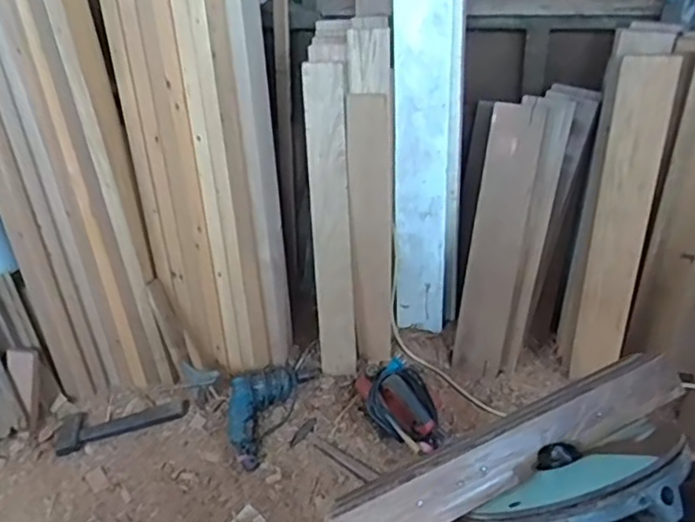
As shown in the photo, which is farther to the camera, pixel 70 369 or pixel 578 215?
pixel 70 369

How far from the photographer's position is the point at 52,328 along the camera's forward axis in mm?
1583

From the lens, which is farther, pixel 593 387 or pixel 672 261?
pixel 672 261

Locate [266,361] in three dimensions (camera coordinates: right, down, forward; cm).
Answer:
(-21.3, 26.5, 163.1)

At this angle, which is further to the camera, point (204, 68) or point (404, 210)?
point (404, 210)

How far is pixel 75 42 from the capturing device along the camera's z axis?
1214 millimetres

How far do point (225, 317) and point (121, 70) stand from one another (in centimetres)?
63.6

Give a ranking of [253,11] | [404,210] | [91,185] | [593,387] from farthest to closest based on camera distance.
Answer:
[404,210]
[91,185]
[253,11]
[593,387]

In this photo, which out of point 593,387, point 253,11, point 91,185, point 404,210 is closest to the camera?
point 593,387

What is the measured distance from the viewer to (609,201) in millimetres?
1398

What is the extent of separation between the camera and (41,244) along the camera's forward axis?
146.7 centimetres

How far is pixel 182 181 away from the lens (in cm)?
140.2

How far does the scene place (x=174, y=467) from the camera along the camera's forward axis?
1509mm

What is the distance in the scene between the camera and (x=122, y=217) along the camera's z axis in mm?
1426

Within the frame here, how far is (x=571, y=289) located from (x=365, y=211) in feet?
1.860

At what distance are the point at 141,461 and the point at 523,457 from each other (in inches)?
52.53

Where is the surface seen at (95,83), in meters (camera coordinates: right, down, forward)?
(-0.529, -0.372, 1.293)

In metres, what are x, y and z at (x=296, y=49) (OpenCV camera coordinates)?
(-0.131, -0.539, 1.570)

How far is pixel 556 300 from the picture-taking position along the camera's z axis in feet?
5.253

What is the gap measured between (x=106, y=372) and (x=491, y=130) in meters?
1.167

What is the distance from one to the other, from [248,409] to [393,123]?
78.3 centimetres

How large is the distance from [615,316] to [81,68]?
1.280m

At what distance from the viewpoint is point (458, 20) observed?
130.4cm
